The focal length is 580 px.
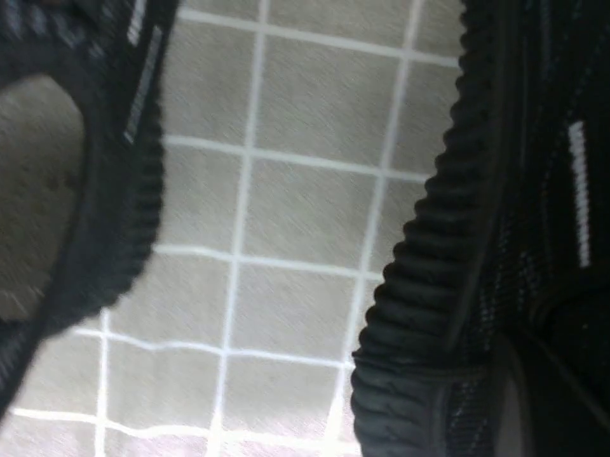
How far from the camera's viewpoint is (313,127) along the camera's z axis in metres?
0.202

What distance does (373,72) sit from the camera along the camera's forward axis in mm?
197

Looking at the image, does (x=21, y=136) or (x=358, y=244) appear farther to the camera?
(x=358, y=244)

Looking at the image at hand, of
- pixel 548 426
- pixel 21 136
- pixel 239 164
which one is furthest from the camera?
pixel 239 164

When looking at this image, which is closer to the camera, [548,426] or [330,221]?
[548,426]

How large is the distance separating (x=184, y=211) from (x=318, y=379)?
88 millimetres

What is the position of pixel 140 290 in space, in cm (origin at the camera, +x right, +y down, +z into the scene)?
(-6.3, 2.4, 22.0)

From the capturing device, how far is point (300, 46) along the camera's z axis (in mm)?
194

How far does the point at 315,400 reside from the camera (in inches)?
9.39

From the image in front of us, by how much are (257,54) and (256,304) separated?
93 millimetres

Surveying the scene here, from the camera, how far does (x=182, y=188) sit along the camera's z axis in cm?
20.8

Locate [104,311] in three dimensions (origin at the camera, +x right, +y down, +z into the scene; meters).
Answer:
(-0.077, 0.032, 0.223)

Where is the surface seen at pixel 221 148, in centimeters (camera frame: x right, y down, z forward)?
(-2.9, -2.8, 20.4)

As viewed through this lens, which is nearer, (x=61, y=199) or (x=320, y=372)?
(x=61, y=199)

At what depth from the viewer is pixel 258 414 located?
0.786 feet

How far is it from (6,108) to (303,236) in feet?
0.345

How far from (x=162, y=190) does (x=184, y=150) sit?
0.017 m

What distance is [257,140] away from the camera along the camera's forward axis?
20.3cm

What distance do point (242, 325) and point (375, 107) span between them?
0.320 feet

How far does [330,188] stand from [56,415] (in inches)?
5.75

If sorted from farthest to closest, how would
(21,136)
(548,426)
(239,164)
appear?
(239,164) > (21,136) > (548,426)

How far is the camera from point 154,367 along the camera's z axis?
23.1 cm

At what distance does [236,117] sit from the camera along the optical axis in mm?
201
